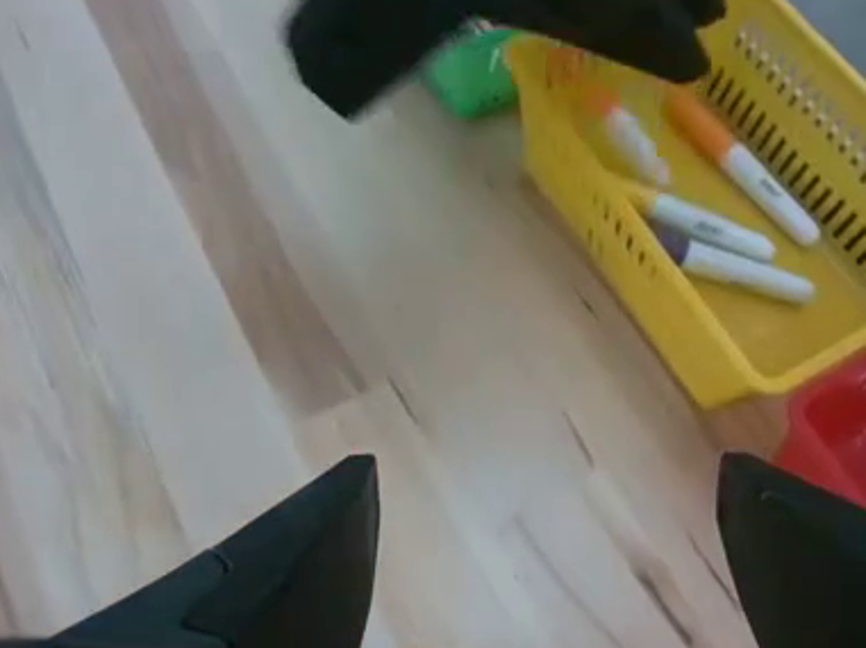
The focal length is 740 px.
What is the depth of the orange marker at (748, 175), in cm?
32.2
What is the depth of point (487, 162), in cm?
31.0
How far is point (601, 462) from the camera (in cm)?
25.7
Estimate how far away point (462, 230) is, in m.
0.29
